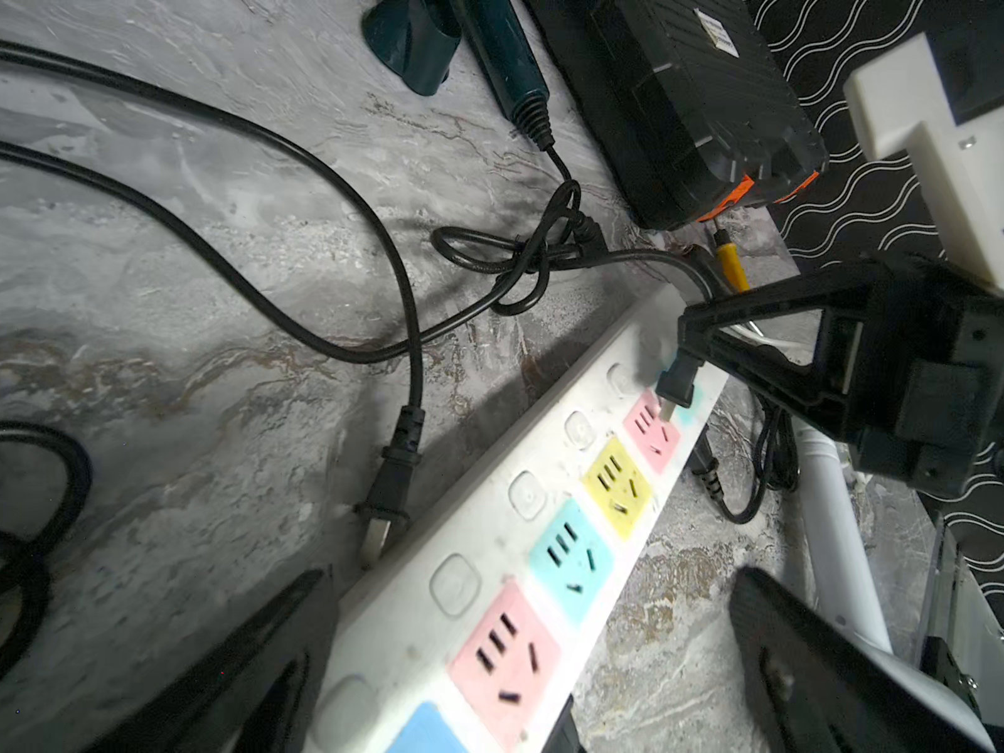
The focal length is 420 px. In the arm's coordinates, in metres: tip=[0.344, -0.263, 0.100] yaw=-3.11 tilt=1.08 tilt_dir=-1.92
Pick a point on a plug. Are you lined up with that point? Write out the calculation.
Plug: pixel (384, 503)
Going straight down, the gripper lands at: (442, 595)
Gap right in the picture ≈ -0.018 m
Gap up in the picture ≈ 0.028 m
Picture right, in the arm's axes = (cos(yaw), sin(yaw)) = (cos(-3.11), sin(-3.11)) = (-1.000, -0.032)
Picture up, in the arm's axes = (-sin(yaw), cos(yaw)) = (0.032, -1.000)
Move = gap right × picture right + gap up × picture up = -0.018 × (-1.000, -0.032) + 0.028 × (0.032, -1.000) = (0.019, -0.027) m
New position = tip + move = (0.344, -0.263) + (0.019, -0.027) = (0.363, -0.290) m
Distance to move = √(0.019² + (-0.027)²) = 0.033 m
Lined up (within 0.02 m)? 0.033 ≥ 0.02, so no
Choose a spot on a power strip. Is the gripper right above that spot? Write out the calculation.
Power strip: pixel (472, 625)
Going straight down, the gripper lands at: (442, 595)
Gap right in the picture ≈ 0.011 m
Gap up in the picture ≈ -0.008 m
Picture right, in the arm's axes = (cos(yaw), sin(yaw)) = (cos(-3.11), sin(-3.11)) = (-1.000, -0.032)
Picture up, in the arm's axes = (-sin(yaw), cos(yaw)) = (0.032, -1.000)
Move = gap right × picture right + gap up × picture up = 0.011 × (-1.000, -0.032) + (-0.008) × (0.032, -1.000) = (-0.011, 0.008) m
New position = tip + move = (0.344, -0.263) + (-0.011, 0.008) = (0.333, -0.255) m
Distance to move = √((-0.011)² + 0.008²) = 0.014 m
Lined up (within 0.02 m)? 0.014 < 0.02, so yes
